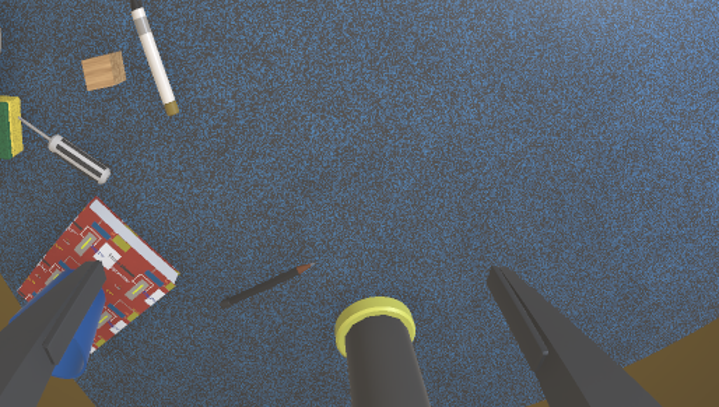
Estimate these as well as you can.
Q1. Where along the depth axis is the spot at [516, 73], counting from the camera?
A) 231 mm
B) 94 mm
C) 361 mm
D) 147 mm
A1. C

Q2. Tell me the distance from the viewpoint to the cube near [104, 70].
A) 172 mm
B) 283 mm
C) 466 mm
A2. B

Q3. The screwdriver near [74, 157] or the pencil near [265, 286]: which one is farther away from the camera?
A) the pencil
B) the screwdriver
A3. A

Q4. How far back from the lens is the book near [122, 262]?
A) 173 mm
B) 365 mm
C) 770 mm
D) 1622 mm
A4. B

Q5. In this picture, how far from the camera is the pen near [153, 56]?
A) 300 mm
B) 73 mm
C) 148 mm
A5. A

Q6. At what distance from the camera does the spot at [143, 360] appear?
A) 836 mm
B) 247 mm
C) 455 mm
A6. C

Q7. camera to the spot at [484, 32] distance pls
A) 565 mm
B) 342 mm
C) 125 mm
D) 206 mm
A7. B

